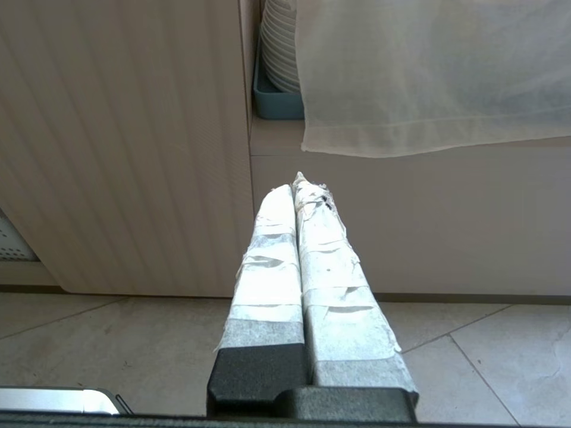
(1) The surface at 408,96 is how far from the camera?
Solution: approximately 47.3 cm
(2) How distant is the surface at 408,96 from the floor seen at 59,344?
Solution: approximately 76.3 cm
(3) Looking at this photo, what's the depth of the floor seen at 59,344?
Solution: approximately 72.0 cm
(4) Depth to the fluted door seen at 106,148, please.
Solution: approximately 48.5 cm
(5) What's the camera depth reading for the surface at 439,37?
Solution: approximately 45.0 cm
